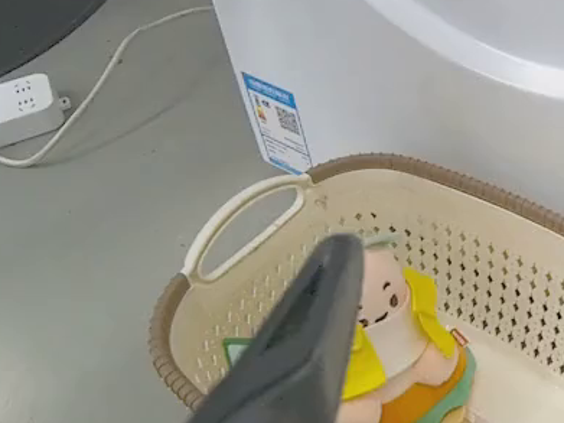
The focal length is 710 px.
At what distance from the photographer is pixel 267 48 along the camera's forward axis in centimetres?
63.0

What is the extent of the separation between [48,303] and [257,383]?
0.683 metres

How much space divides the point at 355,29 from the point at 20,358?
0.413 metres

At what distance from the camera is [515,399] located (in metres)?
0.523

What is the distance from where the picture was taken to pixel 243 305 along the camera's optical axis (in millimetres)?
526

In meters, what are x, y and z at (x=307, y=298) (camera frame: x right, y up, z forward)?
(0.004, -0.012, 0.101)

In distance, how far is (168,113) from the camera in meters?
0.942

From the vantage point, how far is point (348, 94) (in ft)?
1.910

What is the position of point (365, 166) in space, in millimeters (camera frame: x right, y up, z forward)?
(62, 34, 540)

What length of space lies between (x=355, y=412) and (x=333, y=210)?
6.51 inches

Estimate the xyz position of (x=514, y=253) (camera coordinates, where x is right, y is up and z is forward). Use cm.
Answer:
(16.6, -3.0, 49.7)

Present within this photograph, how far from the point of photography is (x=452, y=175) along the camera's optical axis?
0.506m

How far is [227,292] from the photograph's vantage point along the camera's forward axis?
1.693 feet

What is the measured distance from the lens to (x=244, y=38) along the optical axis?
2.112 ft

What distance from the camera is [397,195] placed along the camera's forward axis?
21.52 inches

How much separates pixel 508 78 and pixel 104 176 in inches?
21.34

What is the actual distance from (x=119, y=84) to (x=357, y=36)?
0.548 metres
